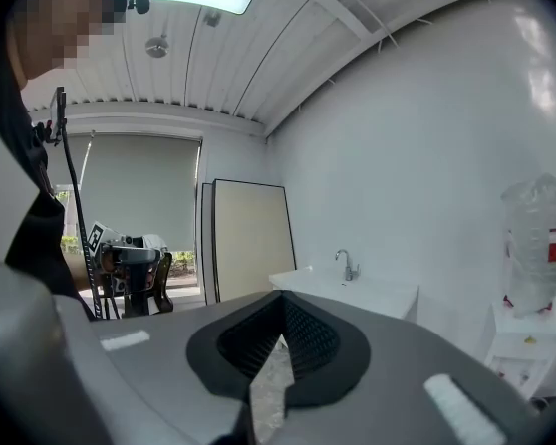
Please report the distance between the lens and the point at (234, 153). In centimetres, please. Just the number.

209

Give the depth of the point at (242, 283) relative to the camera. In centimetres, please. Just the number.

146

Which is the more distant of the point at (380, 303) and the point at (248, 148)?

point at (248, 148)

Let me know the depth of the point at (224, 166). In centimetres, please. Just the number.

202

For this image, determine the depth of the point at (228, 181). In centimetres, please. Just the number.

166

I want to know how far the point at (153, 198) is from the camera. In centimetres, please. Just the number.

169

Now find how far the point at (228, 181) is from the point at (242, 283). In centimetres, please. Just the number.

113

